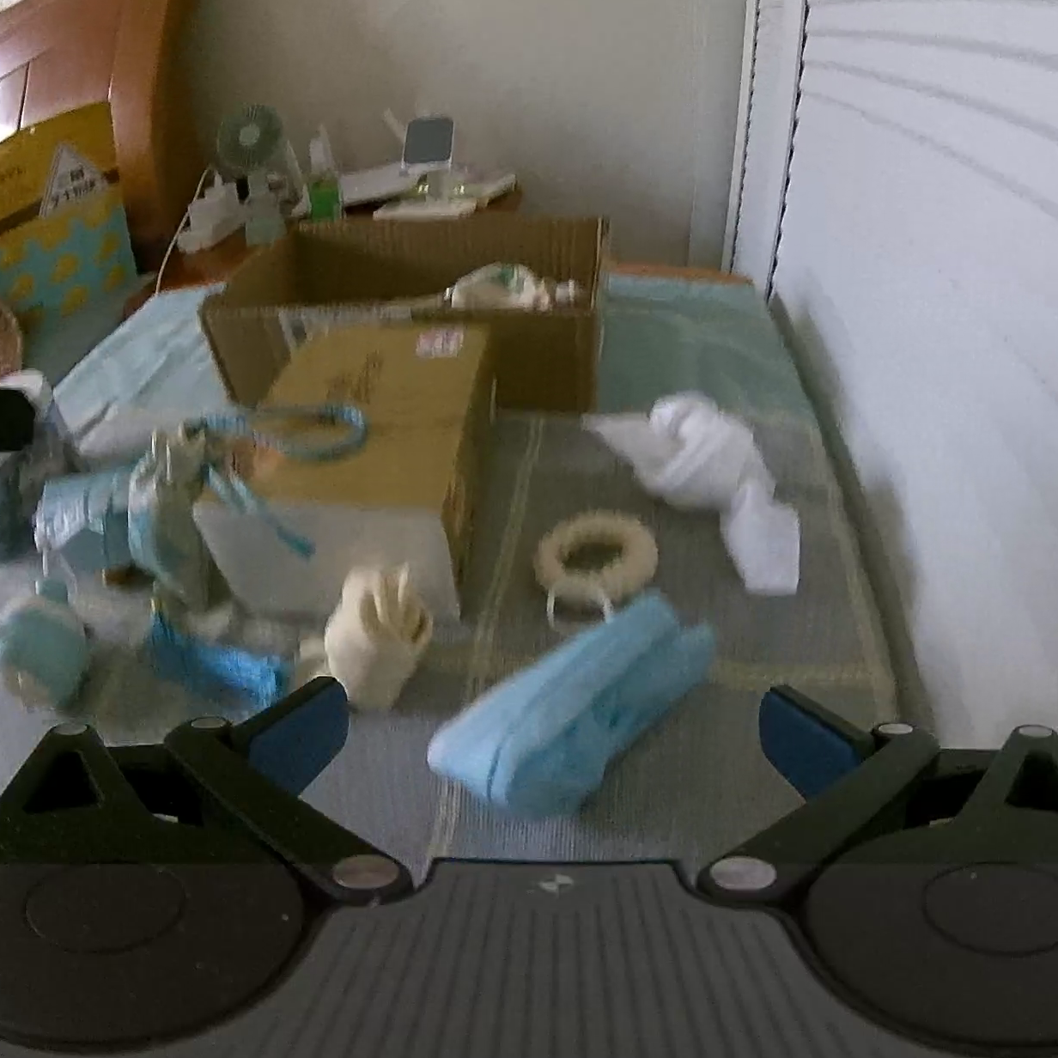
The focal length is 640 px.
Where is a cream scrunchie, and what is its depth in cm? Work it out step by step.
Position in the image: (604, 587)
Edge pixels: (539, 583), (656, 544)
Size in pixels = √((656 − 539)² + (583 − 544)²) = 123 px
Real size ≈ 4.6 cm
Distance = focal length × real size ÷ size in pixels = 640 × 4.6 ÷ 123 = 23.9 cm
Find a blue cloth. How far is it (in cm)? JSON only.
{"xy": [537, 743], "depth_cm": 16.2}
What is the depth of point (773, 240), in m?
0.48
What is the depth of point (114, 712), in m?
0.20
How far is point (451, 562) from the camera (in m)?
0.21
